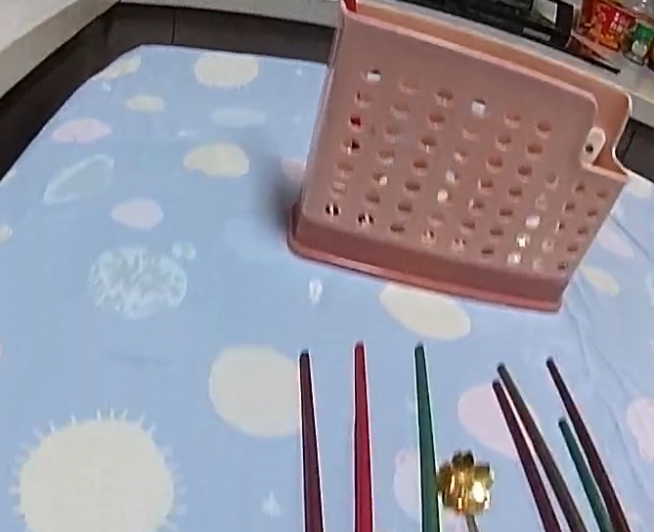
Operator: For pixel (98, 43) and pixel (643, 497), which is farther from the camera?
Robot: Probably pixel (98, 43).
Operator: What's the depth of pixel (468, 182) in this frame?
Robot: It's roughly 322 mm from the lens.
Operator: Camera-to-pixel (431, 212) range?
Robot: The depth is 335 mm.
